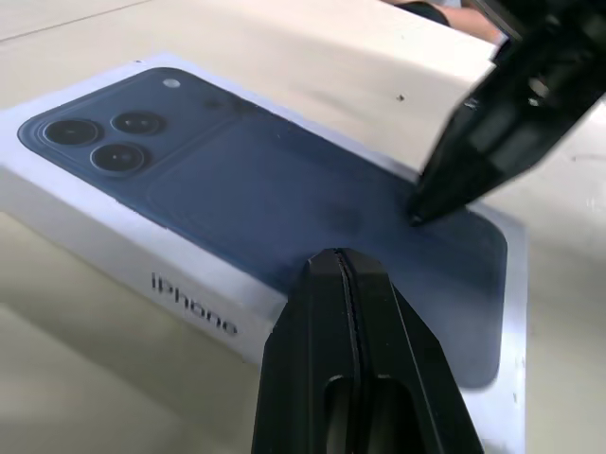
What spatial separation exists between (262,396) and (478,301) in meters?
0.08

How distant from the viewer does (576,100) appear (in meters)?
0.12

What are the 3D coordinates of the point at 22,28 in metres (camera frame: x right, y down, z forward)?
(-0.166, -0.119, 0.217)

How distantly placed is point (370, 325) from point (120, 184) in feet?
0.29

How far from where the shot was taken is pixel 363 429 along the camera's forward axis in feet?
0.20

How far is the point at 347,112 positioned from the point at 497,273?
0.475 feet

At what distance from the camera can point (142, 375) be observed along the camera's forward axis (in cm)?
10.2

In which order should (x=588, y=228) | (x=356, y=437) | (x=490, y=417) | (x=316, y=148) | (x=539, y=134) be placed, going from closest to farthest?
(x=356, y=437) < (x=490, y=417) < (x=539, y=134) < (x=316, y=148) < (x=588, y=228)

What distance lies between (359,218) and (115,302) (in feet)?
0.27

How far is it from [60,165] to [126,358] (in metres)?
0.06

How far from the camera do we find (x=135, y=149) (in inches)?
4.92

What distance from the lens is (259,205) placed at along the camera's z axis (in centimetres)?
11.9

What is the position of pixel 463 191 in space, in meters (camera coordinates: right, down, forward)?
(0.053, -0.012, 0.124)

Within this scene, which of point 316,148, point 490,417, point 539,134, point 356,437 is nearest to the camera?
point 356,437

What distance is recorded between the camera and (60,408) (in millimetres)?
94

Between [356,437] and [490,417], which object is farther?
[490,417]

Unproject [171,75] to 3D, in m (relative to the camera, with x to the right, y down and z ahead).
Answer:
(-0.058, -0.068, 0.163)

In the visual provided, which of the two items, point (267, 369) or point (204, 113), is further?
point (204, 113)

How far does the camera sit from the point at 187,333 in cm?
11.2

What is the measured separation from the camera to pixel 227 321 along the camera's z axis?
0.326ft

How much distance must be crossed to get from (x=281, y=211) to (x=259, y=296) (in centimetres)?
3.4

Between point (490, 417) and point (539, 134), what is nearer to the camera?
point (490, 417)

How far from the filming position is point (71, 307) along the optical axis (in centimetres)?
11.0
